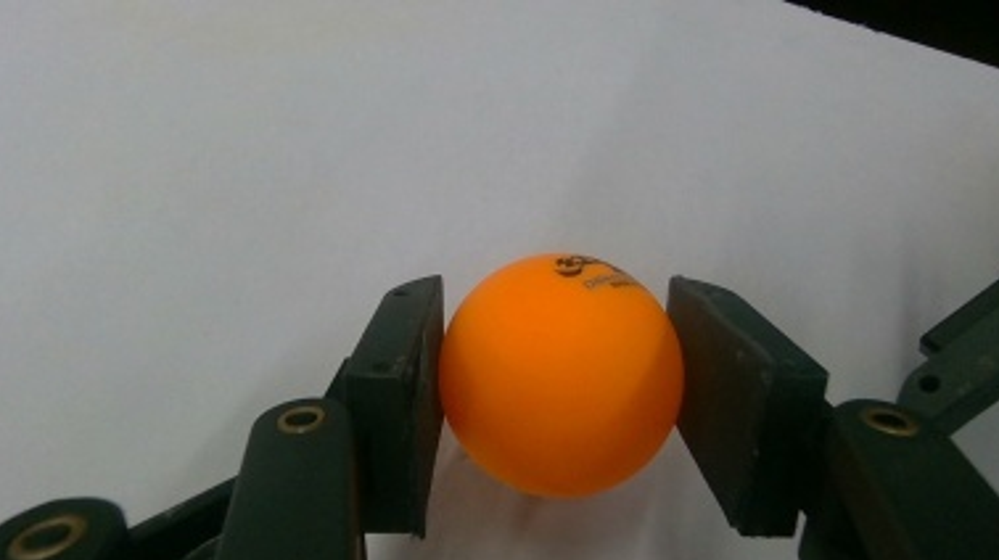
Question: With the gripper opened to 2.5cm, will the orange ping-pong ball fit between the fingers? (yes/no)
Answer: no

